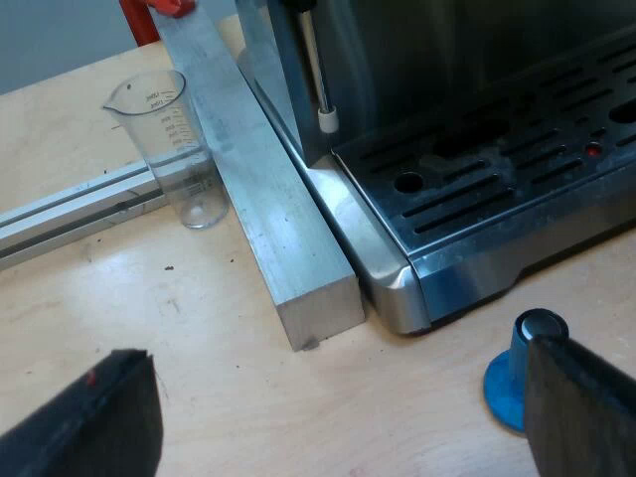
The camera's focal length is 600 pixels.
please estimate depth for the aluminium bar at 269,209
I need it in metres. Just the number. 0.400
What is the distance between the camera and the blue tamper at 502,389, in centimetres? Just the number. 32.8
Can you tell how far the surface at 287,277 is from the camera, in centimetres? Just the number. 35.9
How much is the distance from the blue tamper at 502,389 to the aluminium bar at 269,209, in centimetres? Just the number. 18.3
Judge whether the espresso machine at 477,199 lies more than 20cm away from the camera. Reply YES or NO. YES
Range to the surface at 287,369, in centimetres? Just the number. 37.7
